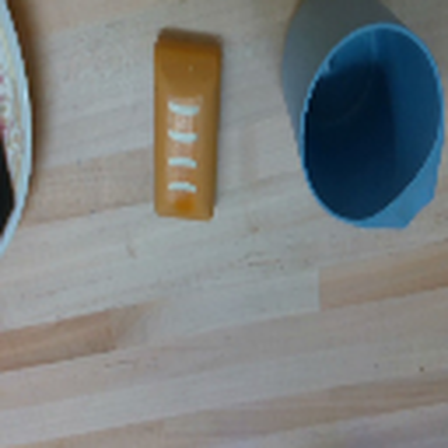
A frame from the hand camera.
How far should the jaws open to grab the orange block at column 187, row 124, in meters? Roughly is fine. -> approximately 0.04 meters
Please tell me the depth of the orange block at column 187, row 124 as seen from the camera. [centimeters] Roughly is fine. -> approximately 30 centimeters
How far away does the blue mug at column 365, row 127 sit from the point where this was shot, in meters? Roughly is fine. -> approximately 0.30 meters
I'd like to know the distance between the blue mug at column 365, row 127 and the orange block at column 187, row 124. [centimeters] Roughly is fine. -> approximately 12 centimeters
